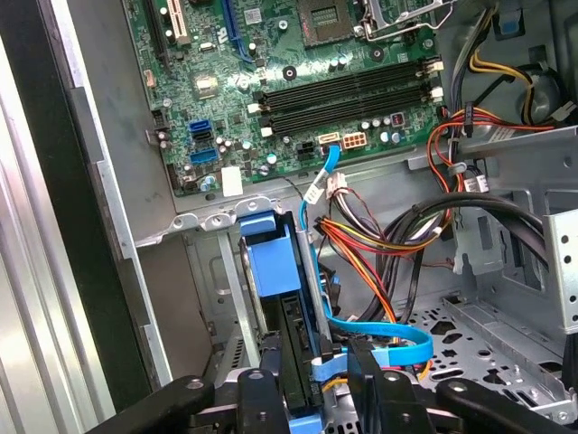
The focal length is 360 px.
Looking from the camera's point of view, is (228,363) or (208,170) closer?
(228,363)

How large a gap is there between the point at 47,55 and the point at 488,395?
0.659ft

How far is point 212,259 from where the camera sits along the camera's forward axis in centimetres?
34.0

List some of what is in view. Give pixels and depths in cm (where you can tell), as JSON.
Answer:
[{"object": "disk", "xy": [275, 266], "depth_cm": 17.8}, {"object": "flat blue data cable", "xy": [409, 354]}]

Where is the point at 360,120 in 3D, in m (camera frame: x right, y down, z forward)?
(0.063, -0.088, 0.314)

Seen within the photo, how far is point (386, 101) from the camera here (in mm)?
308

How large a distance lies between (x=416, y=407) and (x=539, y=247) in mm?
176

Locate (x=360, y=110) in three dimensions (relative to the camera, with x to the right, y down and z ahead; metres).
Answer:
(0.062, -0.096, 0.309)

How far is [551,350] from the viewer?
0.779 feet

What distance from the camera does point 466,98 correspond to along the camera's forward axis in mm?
324

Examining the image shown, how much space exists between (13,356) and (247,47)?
36.5 centimetres

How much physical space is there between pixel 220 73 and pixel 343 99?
4.29 inches

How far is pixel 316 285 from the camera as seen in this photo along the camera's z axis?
0.624 feet

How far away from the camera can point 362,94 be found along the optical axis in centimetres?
31.0

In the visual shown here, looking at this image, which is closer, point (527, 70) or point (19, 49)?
point (19, 49)

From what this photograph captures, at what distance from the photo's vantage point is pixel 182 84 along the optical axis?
308 mm

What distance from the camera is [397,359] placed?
16.5 centimetres
